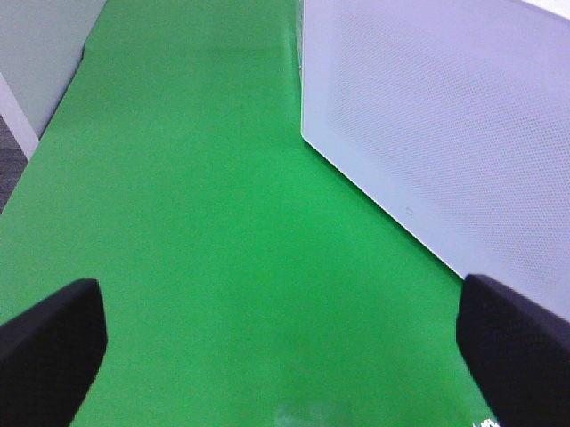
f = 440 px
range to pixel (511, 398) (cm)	10
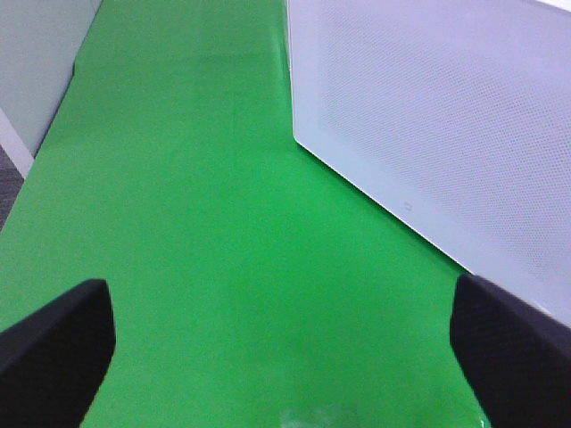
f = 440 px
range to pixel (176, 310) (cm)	42
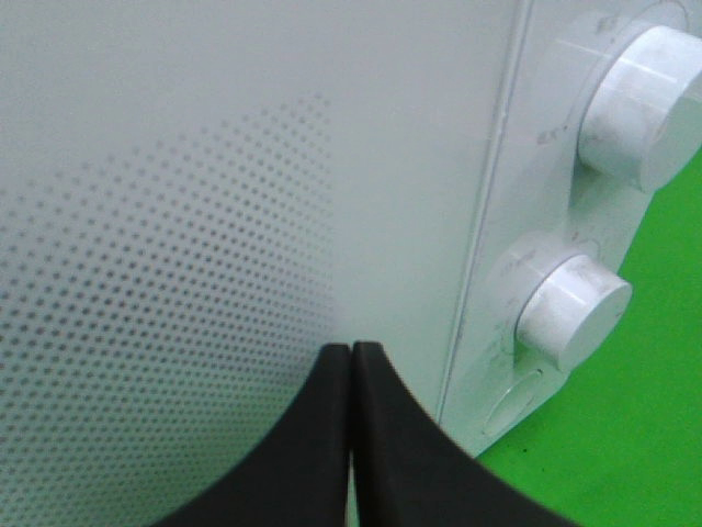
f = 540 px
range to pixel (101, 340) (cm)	8
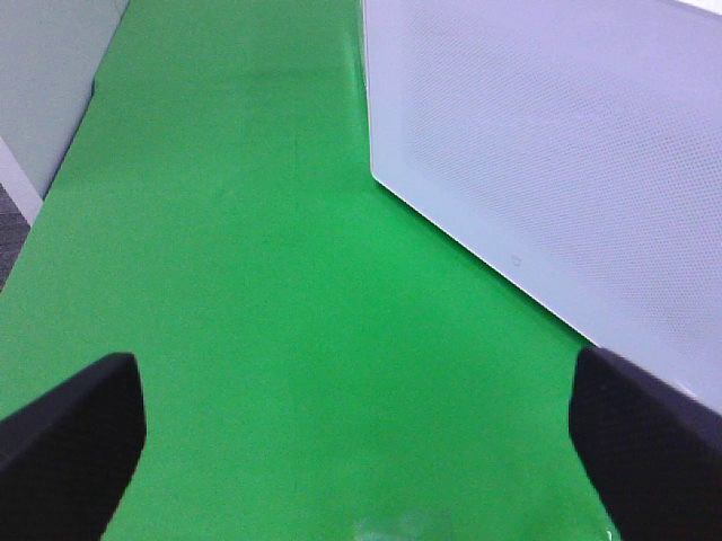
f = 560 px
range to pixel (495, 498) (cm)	35
